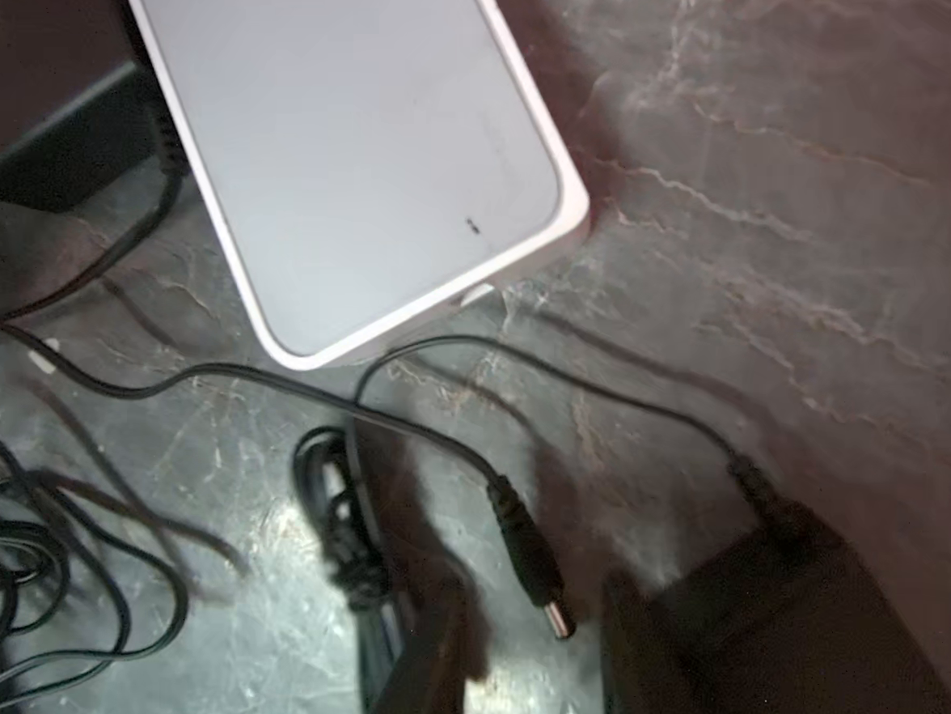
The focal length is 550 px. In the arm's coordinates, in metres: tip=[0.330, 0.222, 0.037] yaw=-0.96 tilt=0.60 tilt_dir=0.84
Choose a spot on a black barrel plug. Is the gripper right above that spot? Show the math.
Black barrel plug: pixel (528, 557)
Where the gripper would land: (536, 563)
Error right in the image ≈ -0.002 m
Error up in the image ≈ 0.001 m
Image right, in the arm's axes = (cos(yaw), sin(yaw)) = (cos(-0.96), sin(-0.96)) = (0.574, -0.819)
Image up, in the arm's axes = (-sin(yaw), cos(yaw)) = (0.819, 0.574)
Move = error right × image right + error up × image up = -0.002 × (0.574, -0.819) + 0.001 × (0.819, 0.574) = (0.000, 0.002) m
New position = tip + move = (0.330, 0.222) + (0.000, 0.002) = (0.330, 0.224) m
Distance to move = √(0.000² + 0.002²) = 0.002 m
Lined up (within 0.02 m)? 0.002 < 0.02, so yes
